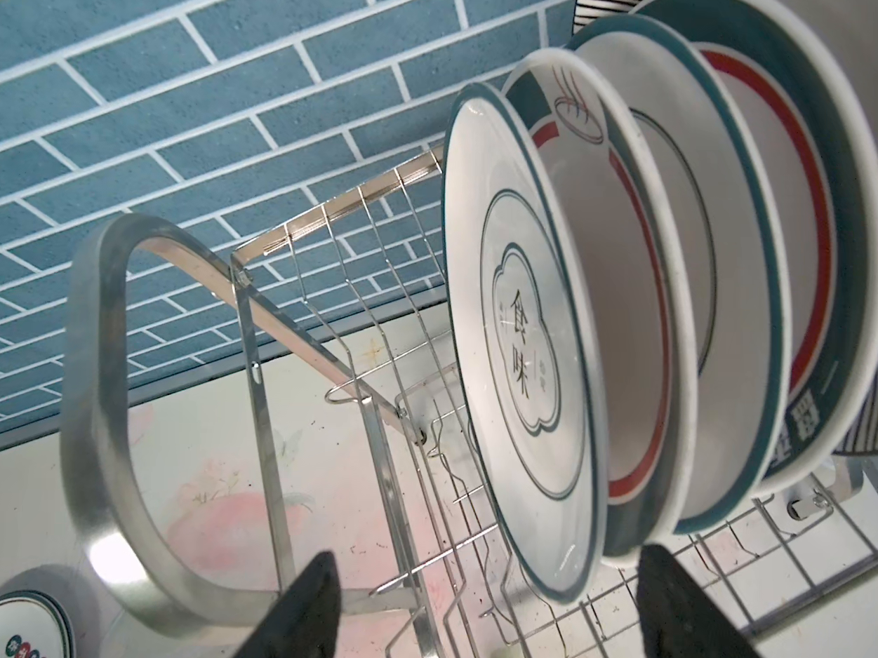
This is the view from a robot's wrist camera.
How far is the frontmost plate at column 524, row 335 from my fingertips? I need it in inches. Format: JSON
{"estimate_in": 4.0}
